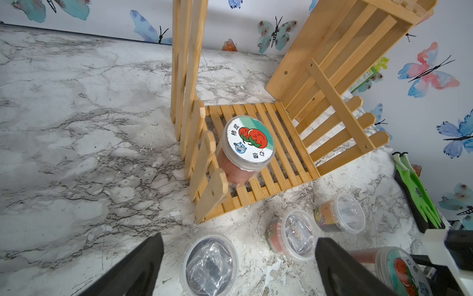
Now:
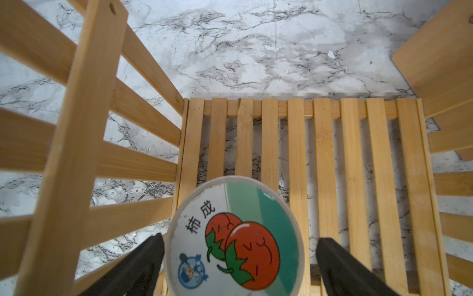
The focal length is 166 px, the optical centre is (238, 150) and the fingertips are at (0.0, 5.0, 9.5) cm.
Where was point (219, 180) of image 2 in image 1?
[235, 117]
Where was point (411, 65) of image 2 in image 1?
[273, 90]
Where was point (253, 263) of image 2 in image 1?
[259, 140]
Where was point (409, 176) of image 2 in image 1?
[288, 129]
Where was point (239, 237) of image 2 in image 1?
[251, 134]
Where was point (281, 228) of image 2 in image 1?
[263, 129]
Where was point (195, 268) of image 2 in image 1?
[241, 146]
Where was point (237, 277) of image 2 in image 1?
[256, 146]
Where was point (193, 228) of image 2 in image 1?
[234, 134]
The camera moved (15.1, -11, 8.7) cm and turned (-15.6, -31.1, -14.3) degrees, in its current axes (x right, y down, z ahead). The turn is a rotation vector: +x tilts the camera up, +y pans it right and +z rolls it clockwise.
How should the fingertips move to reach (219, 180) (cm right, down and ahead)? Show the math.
Same point in image 1: (235, 117)
Lens distortion: small
With the camera's turn undone = (235, 117) rotated by (15.6, 31.1, 14.3) degrees = (358, 68)
Shift in x = 358 − 219 = 139 px
Pixels from centre = 358 − 238 = 120 px
Depth = (focal length × move right − pixels from centre × move ahead) ÷ shift = (166 × 15.1 − 120 × 8.7) ÷ 139 = (2506.6 − 1044) ÷ 139 = 1462.6 ÷ 139 = 10.5 cm
Right of the camera = (x − centre x) × depth ÷ focal length = (219 − 238) × 10.5 ÷ 166 = -1.2 cm
Down from the camera = (y − centre y) × depth ÷ focal length = (180 − 150) × 10.5 ÷ 166 = 1.9 cm
Offset = (right, down, depth) − fingertips = (-1.2, 1.9, 10.5) − (0.0, 5.0, 9.5) = (-1.2, -3.1, 1.0) cm
Between the fingers? no
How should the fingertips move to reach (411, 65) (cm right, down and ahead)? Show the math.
Same point in image 1: (273, 90)
Lens distortion: small, but non-square pixels can throw off triangulation
Estimated depth ≈ 18.9 cm
Right of the camera ≈ 19.7 cm
Down from the camera ≈ -9.2 cm
Offset = (right, down, depth) − fingertips = (19.7, -9.2, 18.9) − (0.0, 5.0, 9.5) = (19.7, -14.2, 9.4) cm
Between the fingers? no
